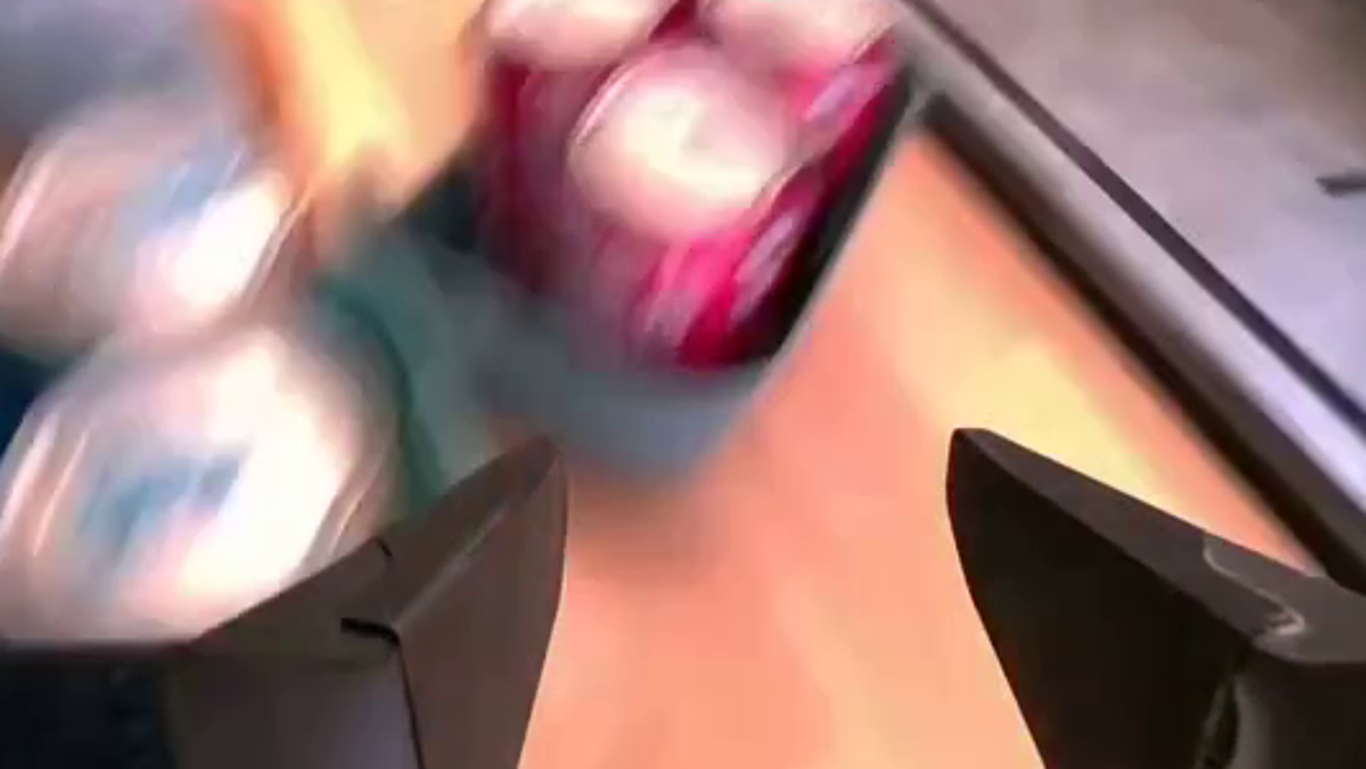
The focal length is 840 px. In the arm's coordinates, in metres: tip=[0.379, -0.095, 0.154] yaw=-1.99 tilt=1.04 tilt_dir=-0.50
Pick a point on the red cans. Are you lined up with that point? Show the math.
Red cans: pixel (690, 165)
Where the gripper would land if lowered vertically: (642, 761)
Gap right in the picture ≈ -0.006 m (measured parallel to the ground, though from here the point appears right of the landing spot)
Gap up in the picture ≈ 0.104 m
Picture right, in the arm's axes = (cos(yaw), sin(yaw)) = (cos(-1.99), sin(-1.99)) = (-0.407, -0.913)
Picture up, in the arm's axes = (-sin(yaw), cos(yaw)) = (0.913, -0.407)
Move = gap right × picture right + gap up × picture up = -0.006 × (-0.407, -0.913) + 0.104 × (0.913, -0.407) = (0.097, -0.037) m
Goal = tip + move = (0.379, -0.095) + (0.097, -0.037) = (0.476, -0.132) m
Length of the move = √(0.097² + (-0.037)²) = 0.104 m
Lined up (within 0.02 m)? 0.104 ≥ 0.02, so no
